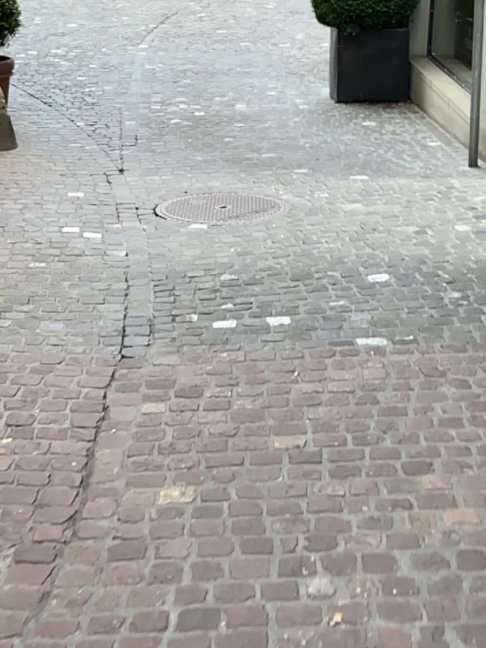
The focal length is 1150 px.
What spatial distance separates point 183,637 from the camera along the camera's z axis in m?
2.52

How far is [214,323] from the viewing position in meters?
4.50

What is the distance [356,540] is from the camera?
288 centimetres

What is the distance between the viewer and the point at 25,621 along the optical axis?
2605 millimetres

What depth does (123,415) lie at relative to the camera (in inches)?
146

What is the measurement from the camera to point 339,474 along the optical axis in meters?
3.24

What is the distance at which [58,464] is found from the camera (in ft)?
11.0
